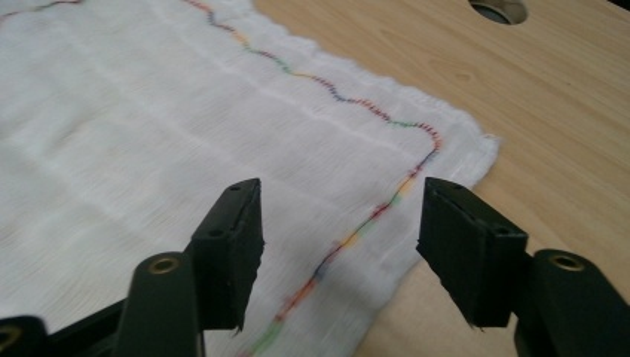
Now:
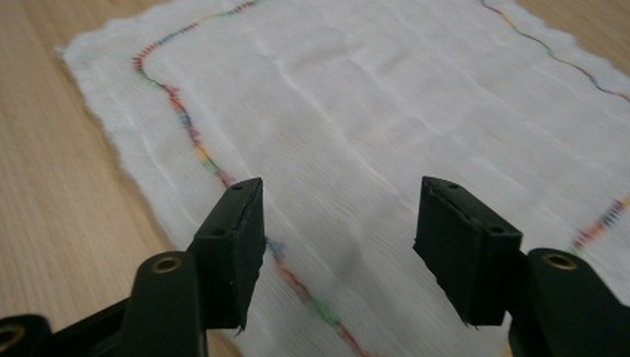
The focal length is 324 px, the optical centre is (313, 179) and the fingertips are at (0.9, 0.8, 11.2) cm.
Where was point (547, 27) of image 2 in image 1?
[289, 35]
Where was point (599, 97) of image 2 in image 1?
[336, 110]
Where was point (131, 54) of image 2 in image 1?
out of view
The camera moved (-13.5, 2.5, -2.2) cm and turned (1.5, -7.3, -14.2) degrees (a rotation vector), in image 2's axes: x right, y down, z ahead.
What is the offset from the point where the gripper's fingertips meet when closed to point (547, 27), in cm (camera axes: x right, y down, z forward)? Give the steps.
In image 1: (289, 35)
Lens distortion: small
With the camera's turn undone = (289, 35) rotated by (-1.5, 7.3, 14.2) degrees = (365, 48)
Parallax in x = 365 - 547 = -182 px
Pixels from centre = 365 - 313 = 52 px
Depth = (focal length * move right - pixels from centre * move ahead) / parallax = (324 * (-13.5) - 52 * (-2.2)) / (-182) = (-4374 - (-114.4)) / (-182) = -4259.6 / (-182) = 23.4 cm
Right of the camera ≈ 17.1 cm
Down from the camera ≈ -11.1 cm
From the fingertips = (right, down, depth) - fingertips = (17.1, -11.1, 23.4) - (0.9, 0.8, 11.2) = (16.2, -11.9, 12.2) cm
If I closed now, would that point be between the fingertips? no
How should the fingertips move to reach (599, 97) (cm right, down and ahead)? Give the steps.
In image 1: (336, 110)
Lens distortion: small
With the camera's turn undone = (336, 110) rotated by (-1.5, 7.3, 14.2) degrees = (393, 130)
Parallax in x = 393 - 599 = -206 px
Pixels from centre = 393 - 313 = 80 px
Depth = (focal length * move right - pixels from centre * move ahead) / parallax = (324 * (-13.5) - 80 * (-2.2)) / (-206) = (-4374 - (-176)) / (-206) = -4198 / (-206) = 20.4 cm
Right of the camera ≈ 18.2 cm
Down from the camera ≈ -5.2 cm
From the fingertips = (right, down, depth) - fingertips = (18.2, -5.2, 20.4) - (0.9, 0.8, 11.2) = (17.3, -6.0, 9.2) cm
If I closed now, would that point be between the fingertips? no
